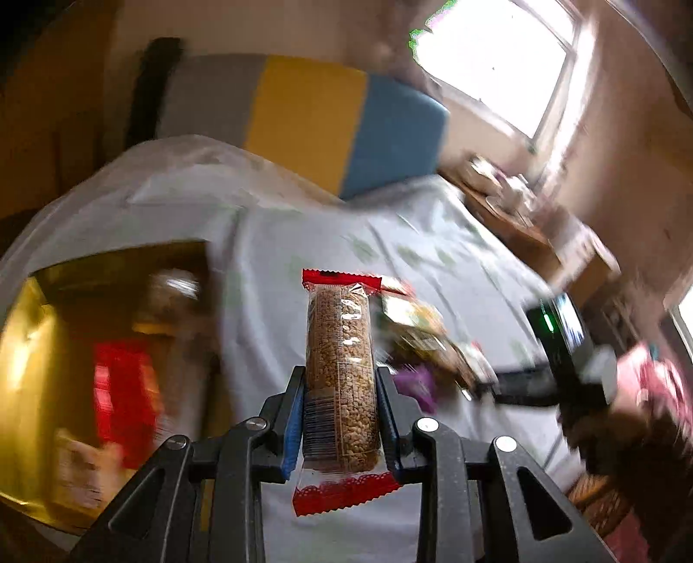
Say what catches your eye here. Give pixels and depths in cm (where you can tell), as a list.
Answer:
- grain bar (340,381): 10.2 cm
- gold box (26,390)
- table (303,225): 43.9 cm

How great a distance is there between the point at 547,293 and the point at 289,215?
2.317ft

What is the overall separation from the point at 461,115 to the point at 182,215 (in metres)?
1.405

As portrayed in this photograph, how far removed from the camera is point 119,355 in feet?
0.582

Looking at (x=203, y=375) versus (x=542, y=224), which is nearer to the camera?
(x=203, y=375)

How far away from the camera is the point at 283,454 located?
69 millimetres

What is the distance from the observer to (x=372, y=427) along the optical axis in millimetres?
94

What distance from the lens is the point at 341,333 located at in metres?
0.114

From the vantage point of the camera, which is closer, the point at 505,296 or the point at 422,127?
the point at 505,296

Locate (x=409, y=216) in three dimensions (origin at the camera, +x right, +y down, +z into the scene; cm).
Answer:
(24.4, -30.3, 88.8)

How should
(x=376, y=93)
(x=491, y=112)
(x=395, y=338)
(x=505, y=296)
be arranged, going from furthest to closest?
(x=491, y=112), (x=376, y=93), (x=505, y=296), (x=395, y=338)

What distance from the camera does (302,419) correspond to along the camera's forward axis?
0.314 ft

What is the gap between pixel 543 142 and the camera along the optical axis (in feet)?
3.641

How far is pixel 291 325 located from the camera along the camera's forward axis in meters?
0.289

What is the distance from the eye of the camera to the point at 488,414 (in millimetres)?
276

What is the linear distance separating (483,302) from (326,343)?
0.437m

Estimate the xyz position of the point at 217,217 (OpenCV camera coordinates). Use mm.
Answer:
(-204, -141, 394)

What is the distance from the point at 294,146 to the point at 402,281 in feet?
2.341
